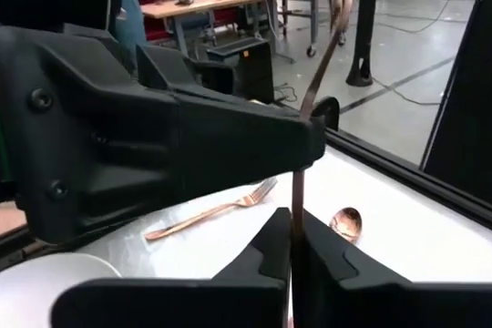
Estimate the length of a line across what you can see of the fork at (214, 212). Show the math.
Physical span ~ 17.4 cm
Edge pixels: (152, 241), (273, 186)
Span in pixels = sqrt((273 - 152)**2 + (241 - 186)**2) = 133 px
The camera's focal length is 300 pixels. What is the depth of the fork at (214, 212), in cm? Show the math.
Distance = focal length * physical span / span in pixels = 300 * 17.4 / 133 = 39.2 cm
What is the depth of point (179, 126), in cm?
8.6
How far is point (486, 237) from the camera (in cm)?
32.1
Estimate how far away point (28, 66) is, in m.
0.08
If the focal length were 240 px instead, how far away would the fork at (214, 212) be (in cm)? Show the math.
Distance = focal length * physical span / span in pixels = 240 * 17.4 / 133 = 31.4 cm
